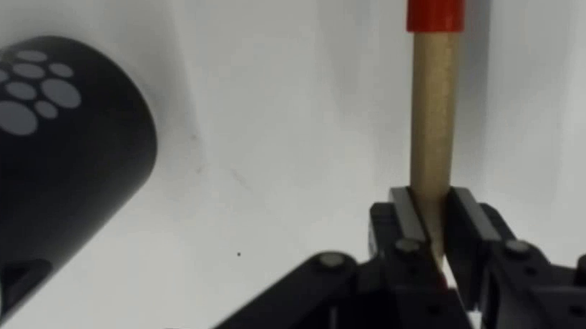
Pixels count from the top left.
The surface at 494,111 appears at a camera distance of 0.195 m.
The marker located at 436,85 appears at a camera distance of 0.150 m.
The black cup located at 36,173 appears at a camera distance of 0.172 m.
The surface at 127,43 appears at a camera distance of 0.221 m.
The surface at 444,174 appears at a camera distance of 0.160 m.
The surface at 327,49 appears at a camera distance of 0.200 m.
